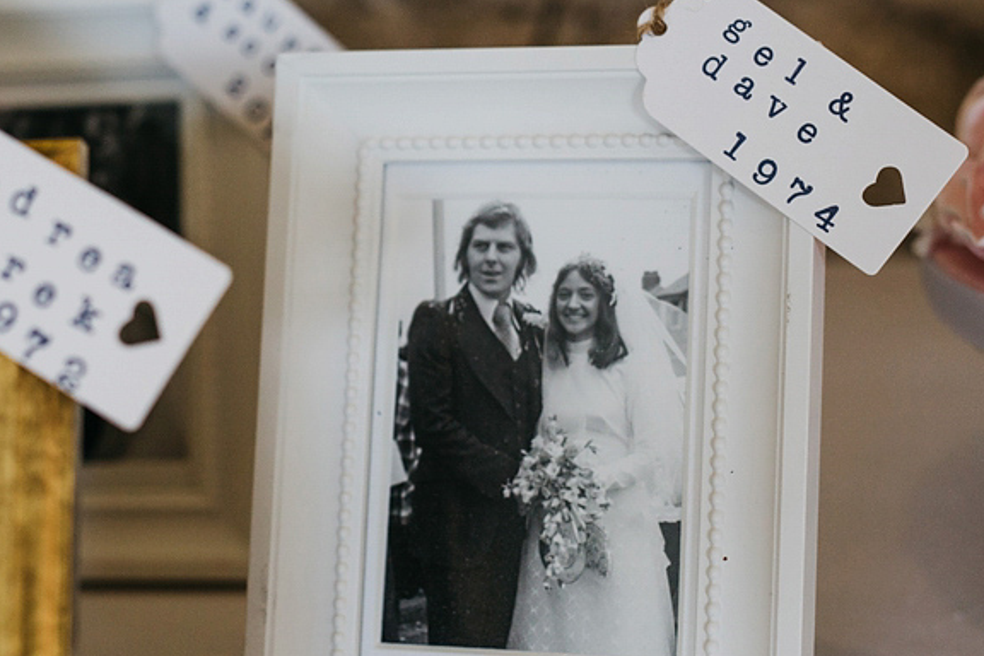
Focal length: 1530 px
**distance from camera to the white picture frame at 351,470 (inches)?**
18.3 in

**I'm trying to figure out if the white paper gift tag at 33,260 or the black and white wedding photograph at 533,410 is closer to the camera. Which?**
the white paper gift tag

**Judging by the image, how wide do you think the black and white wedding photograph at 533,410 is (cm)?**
9.2 cm

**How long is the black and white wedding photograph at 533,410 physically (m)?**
0.144 m

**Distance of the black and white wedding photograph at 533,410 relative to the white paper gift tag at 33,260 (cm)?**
15.7 cm

